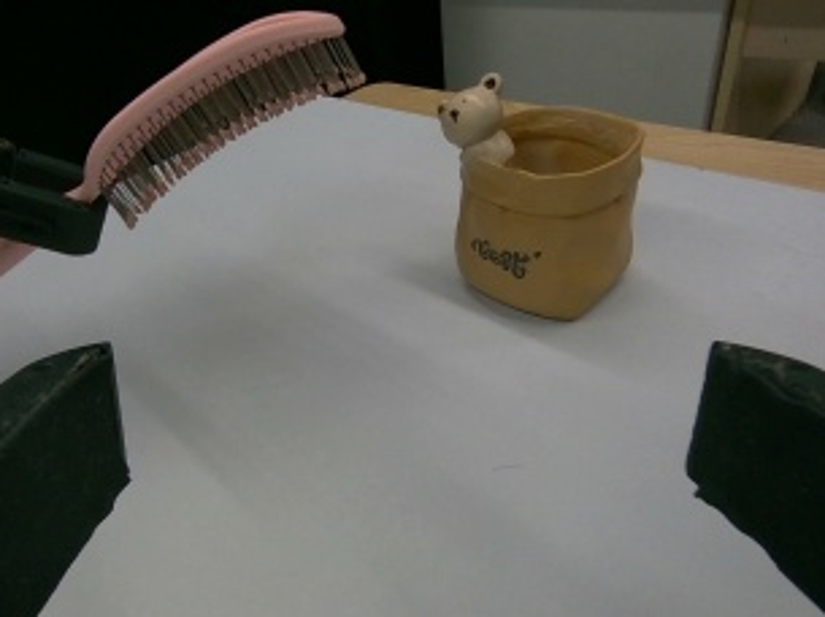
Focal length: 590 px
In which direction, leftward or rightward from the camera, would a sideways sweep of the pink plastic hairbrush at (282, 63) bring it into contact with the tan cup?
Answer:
rightward
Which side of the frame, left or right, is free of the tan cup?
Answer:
left
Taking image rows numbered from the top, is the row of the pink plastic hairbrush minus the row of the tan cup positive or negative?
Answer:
negative
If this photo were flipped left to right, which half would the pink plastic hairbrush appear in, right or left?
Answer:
right
